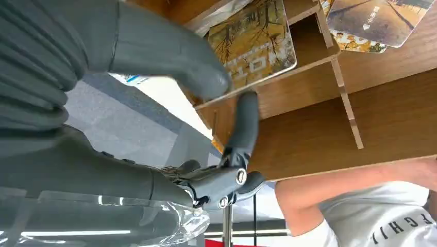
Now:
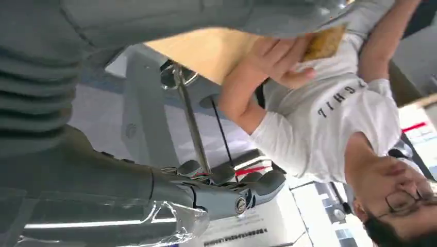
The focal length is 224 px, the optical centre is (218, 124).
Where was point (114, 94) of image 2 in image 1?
[167, 131]
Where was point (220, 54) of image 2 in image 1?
hidden
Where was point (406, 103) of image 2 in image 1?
out of view
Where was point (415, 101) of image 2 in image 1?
out of view
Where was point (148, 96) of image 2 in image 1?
[197, 146]
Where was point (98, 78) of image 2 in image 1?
[160, 115]
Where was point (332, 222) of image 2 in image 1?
out of view
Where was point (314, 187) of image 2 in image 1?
out of view
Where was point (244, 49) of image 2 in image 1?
hidden
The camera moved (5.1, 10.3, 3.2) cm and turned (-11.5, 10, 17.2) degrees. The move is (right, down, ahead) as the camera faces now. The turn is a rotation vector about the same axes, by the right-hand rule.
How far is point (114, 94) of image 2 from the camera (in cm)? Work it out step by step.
Same point in image 1: (167, 131)
Lens distortion: small
With the camera's turn undone = (167, 131) rotated by (11.5, -10, -17.2) degrees = (121, 107)
Disparity in y = 107 - 94 = 13 px
Pixels from centre = 107 - 124 = -17 px
Depth = (focal length × move down - pixels from centre × move ahead) / disparity = (224 × 10.3 - (-17) × 3.2) / 13 = (2307.2 - (-54.4)) / 13 = 2361.6 / 13 = 181.7 cm
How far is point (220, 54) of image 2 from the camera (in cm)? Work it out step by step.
Same point in image 1: hidden, so can't triangulate
Estimated depth ≈ 48.5 cm
